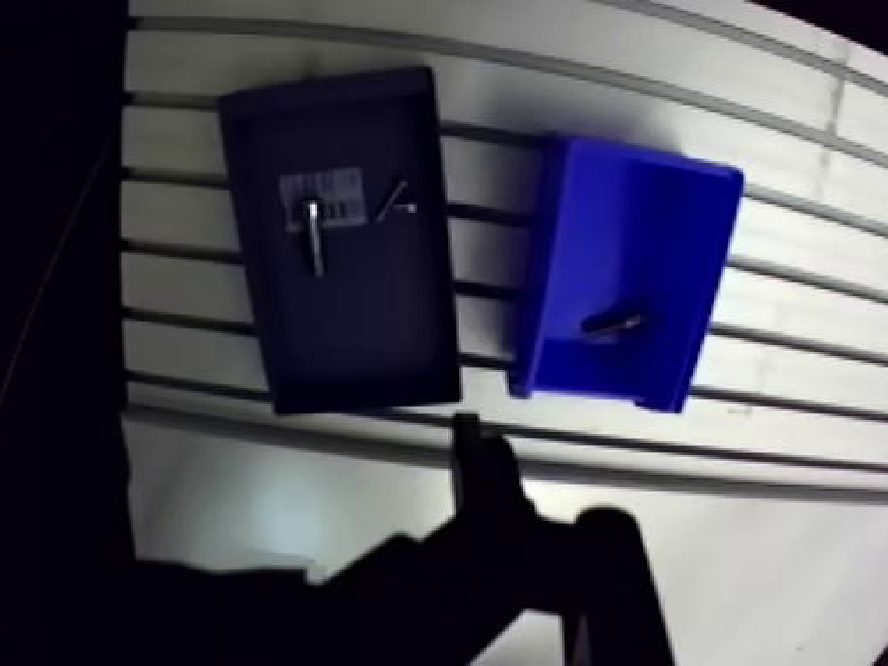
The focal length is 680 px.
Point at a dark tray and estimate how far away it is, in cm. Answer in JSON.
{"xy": [328, 137], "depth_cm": 39.3}
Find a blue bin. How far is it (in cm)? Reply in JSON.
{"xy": [633, 222], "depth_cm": 41.3}
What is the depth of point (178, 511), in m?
0.506
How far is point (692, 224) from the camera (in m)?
0.378
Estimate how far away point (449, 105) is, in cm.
38.9
